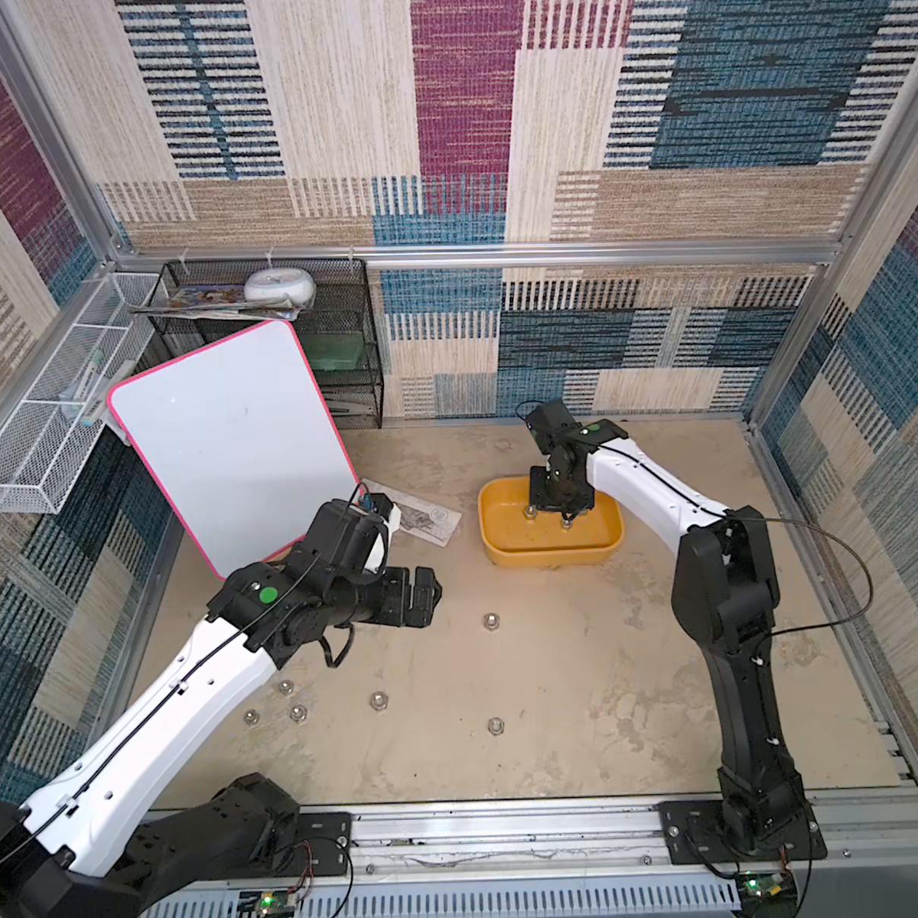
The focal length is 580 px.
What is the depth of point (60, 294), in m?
0.848
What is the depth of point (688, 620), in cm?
61.1
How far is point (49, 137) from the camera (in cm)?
78.8
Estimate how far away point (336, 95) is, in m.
0.780
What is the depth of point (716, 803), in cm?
76.9
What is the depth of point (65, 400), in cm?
77.2
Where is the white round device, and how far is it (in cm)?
(263, 284), 91.5 cm
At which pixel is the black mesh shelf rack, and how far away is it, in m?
(196, 310), 0.807 m
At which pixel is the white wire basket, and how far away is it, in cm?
(27, 465), 71.4 cm
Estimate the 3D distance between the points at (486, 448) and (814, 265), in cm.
65.8
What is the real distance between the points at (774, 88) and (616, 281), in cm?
33.6
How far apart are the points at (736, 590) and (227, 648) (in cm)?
48.7
